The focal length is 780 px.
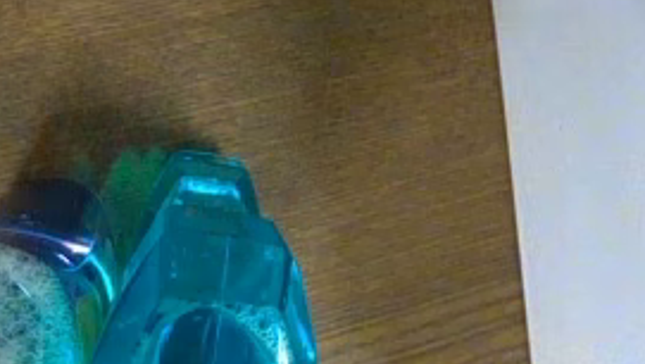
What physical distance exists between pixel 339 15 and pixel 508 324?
4.55 inches

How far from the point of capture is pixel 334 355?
259 millimetres

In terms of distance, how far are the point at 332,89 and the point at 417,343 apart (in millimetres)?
89

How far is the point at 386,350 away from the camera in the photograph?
262 millimetres

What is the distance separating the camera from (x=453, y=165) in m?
0.257

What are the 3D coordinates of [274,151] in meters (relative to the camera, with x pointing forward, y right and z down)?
(0.246, -0.016, -0.010)

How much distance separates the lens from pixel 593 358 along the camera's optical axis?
0.731ft

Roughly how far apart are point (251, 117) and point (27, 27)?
0.075m

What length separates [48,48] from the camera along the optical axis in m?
0.230

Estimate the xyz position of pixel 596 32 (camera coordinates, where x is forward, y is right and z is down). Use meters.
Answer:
(0.190, 0.062, -0.035)

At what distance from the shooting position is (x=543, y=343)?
25.7 centimetres

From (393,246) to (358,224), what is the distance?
0.045 ft

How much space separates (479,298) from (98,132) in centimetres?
13.5

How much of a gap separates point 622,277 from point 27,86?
6.83 inches

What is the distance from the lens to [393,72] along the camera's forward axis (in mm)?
250

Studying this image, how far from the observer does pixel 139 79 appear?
0.236 m

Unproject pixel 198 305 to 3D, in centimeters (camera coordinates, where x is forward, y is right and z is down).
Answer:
(11.4, -1.9, 1.8)

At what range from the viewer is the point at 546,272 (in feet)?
0.800
